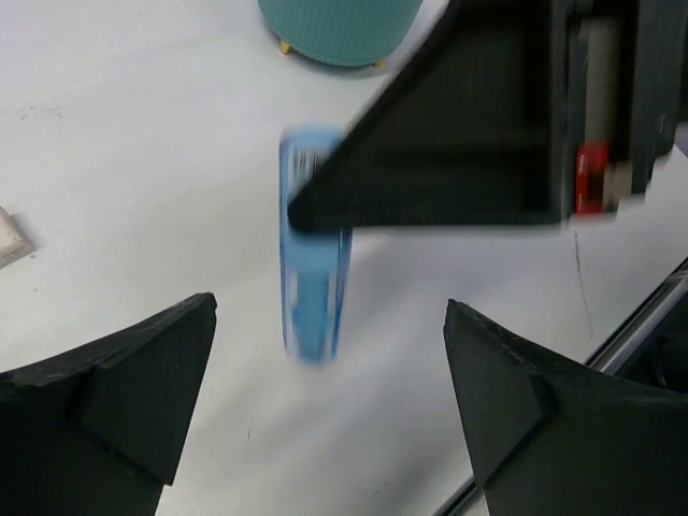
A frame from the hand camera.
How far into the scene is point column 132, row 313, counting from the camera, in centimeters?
I'd estimate 26.9 cm.
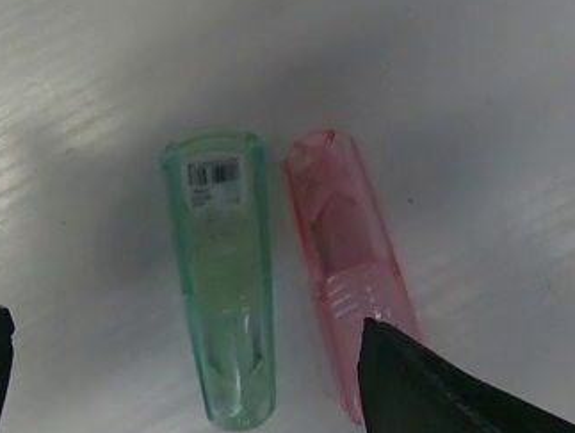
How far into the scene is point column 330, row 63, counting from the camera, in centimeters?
I'd estimate 19.2 cm.
